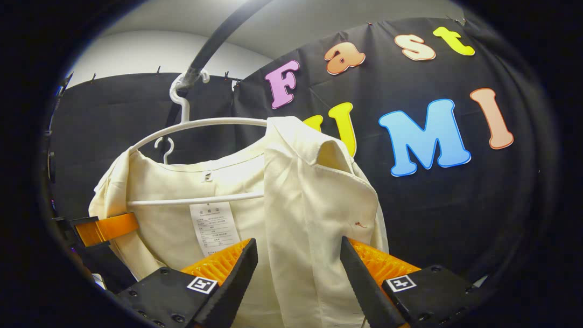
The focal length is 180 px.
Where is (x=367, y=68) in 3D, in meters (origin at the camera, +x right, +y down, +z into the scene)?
(0.353, -0.514, 0.636)

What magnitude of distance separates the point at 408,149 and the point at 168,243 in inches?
29.54

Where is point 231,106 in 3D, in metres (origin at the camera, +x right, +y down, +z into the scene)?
(-0.478, -0.515, 1.231)

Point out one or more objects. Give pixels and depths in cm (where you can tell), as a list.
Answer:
- care label [215,228]: 18.1 cm
- hanger [191,124]

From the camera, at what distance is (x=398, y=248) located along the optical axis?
534 millimetres

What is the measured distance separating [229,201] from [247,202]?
0.071 feet

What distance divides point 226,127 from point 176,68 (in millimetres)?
1417

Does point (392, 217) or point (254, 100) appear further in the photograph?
point (254, 100)

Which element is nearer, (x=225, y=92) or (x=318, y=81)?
(x=318, y=81)

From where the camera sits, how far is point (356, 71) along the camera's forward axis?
2.209 feet

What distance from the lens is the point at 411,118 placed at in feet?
1.765

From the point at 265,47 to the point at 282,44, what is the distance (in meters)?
0.273

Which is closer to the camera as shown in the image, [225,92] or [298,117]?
[298,117]

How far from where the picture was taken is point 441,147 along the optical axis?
1.509 ft

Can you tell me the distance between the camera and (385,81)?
0.593 metres

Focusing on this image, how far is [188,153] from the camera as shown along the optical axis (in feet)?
3.685

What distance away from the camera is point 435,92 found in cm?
45.5

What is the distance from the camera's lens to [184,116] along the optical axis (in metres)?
0.165
